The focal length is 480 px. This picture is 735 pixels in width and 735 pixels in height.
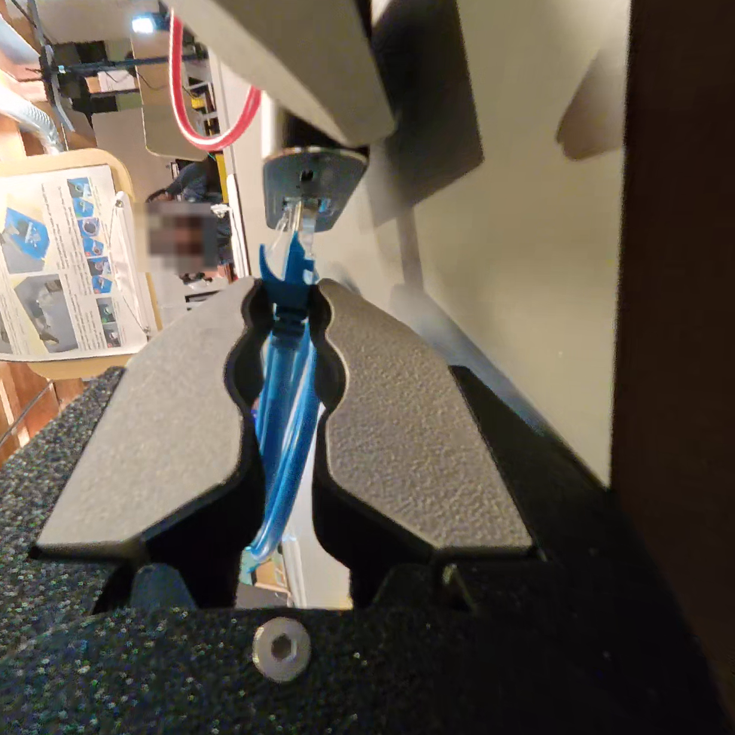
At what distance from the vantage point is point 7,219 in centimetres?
60.2

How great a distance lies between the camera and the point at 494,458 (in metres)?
0.082

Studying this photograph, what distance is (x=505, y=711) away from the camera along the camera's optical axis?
5.2 cm

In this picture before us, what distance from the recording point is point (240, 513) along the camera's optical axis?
0.072 m

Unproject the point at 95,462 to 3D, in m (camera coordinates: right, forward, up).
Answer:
(-0.043, 0.070, -0.014)

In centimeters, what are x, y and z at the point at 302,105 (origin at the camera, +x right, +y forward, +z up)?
(-0.9, 6.0, 3.5)

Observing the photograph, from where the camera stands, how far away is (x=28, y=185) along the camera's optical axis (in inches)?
23.05

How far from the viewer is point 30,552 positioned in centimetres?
5.8

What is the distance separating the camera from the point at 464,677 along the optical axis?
53 mm

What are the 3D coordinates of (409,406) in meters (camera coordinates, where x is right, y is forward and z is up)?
(0.006, 0.088, -0.006)

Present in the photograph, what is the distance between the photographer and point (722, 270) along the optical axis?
0.237 feet

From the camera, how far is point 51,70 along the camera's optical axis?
4.444ft

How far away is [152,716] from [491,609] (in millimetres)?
39
